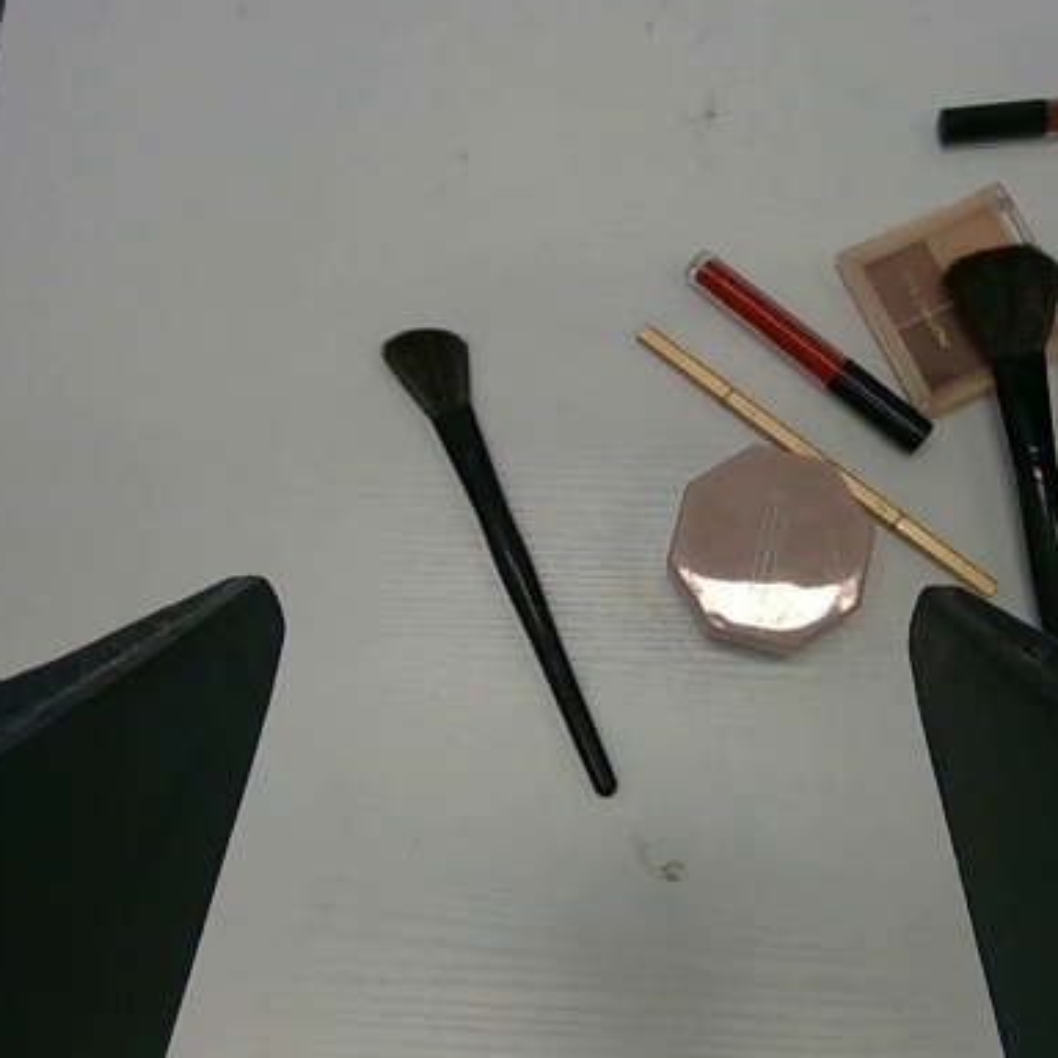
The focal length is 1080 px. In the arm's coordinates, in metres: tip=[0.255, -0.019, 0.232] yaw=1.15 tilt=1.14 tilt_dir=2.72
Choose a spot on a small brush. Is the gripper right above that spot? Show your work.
Small brush: pixel (502, 563)
Spot straight below the gripper: (628, 700)
Gap right in the image: about -0.043 m
Gap up in the image: about 0.044 m
Image right, in the arm's axes = (cos(yaw), sin(yaw)) = (cos(1.15), sin(1.15)) = (0.408, 0.913)
Image up, in the arm's axes = (-sin(yaw), cos(yaw)) = (-0.913, 0.408)
Move = gap right * image right + gap up * image up = -0.043 * (0.408, 0.913) + 0.044 * (-0.913, 0.408) = (-0.058, -0.021) m
New position = tip + move = (0.255, -0.019) + (-0.058, -0.021) = (0.197, -0.040) m
Distance to move = sqrt((-0.058)^2 + (-0.021)^2) = 0.062 m
Lined up (within 0.02 m)? 0.062 >= 0.02, so no
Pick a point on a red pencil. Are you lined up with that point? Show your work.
Red pencil: pixel (811, 348)
Spot straight below the gripper: (628, 700)
Gap right in the image: about 0.063 m
Gap up in the image: about 0.119 m
Image right, in the arm's axes = (cos(yaw), sin(yaw)) = (cos(1.15), sin(1.15)) = (0.408, 0.913)
Image up, in the arm's axes = (-sin(yaw), cos(yaw)) = (-0.913, 0.408)
Move = gap right * image right + gap up * image up = 0.063 * (0.408, 0.913) + 0.119 * (-0.913, 0.408) = (-0.083, 0.106) m
New position = tip + move = (0.255, -0.019) + (-0.083, 0.106) = (0.172, 0.087) m
Distance to move = sqrt((-0.083)^2 + 0.106^2) = 0.135 m
Lined up (within 0.02 m)? 0.135 >= 0.02, so no
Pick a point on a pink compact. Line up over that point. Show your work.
Pink compact: pixel (772, 552)
Spot straight below the gripper: (628, 700)
Gap right in the image: about 0.046 m
Gap up in the image: about 0.044 m
Image right, in the arm's axes = (cos(yaw), sin(yaw)) = (cos(1.15), sin(1.15)) = (0.408, 0.913)
Image up, in the arm's axes = (-sin(yaw), cos(yaw)) = (-0.913, 0.408)
Move = gap right * image right + gap up * image up = 0.046 * (0.408, 0.913) + 0.044 * (-0.913, 0.408) = (-0.021, 0.060) m
New position = tip + move = (0.255, -0.019) + (-0.021, 0.060) = (0.234, 0.041) m
Distance to move = sqrt((-0.021)^2 + 0.060^2) = 0.064 m
Already lined up (within 0.02 m)? 0.064 >= 0.02, so no
